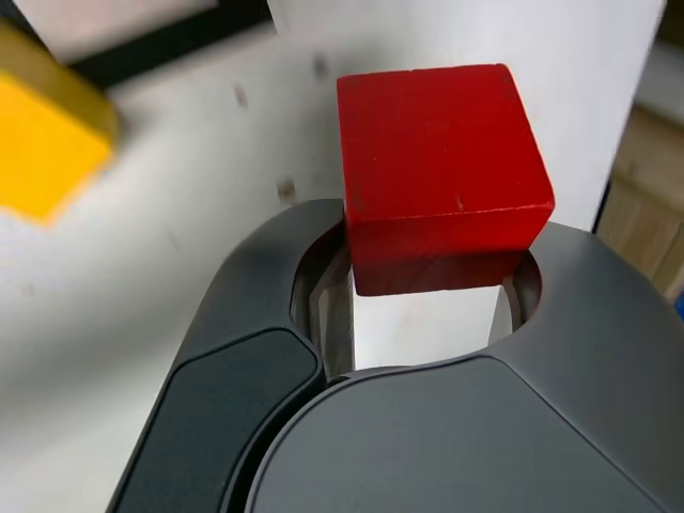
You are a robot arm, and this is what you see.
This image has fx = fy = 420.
the red cube at (444, 172) camera depth - 0.082 m
lens-to-point (74, 292) distance - 0.213 m
estimated depth of point (235, 188) - 0.215 m
depth gap point (42, 426) vs point (162, 98) - 0.091 m
point (424, 373) depth from viewpoint - 0.064 m
point (285, 155) camera range - 0.214 m
distance camera to point (65, 124) - 0.129 m
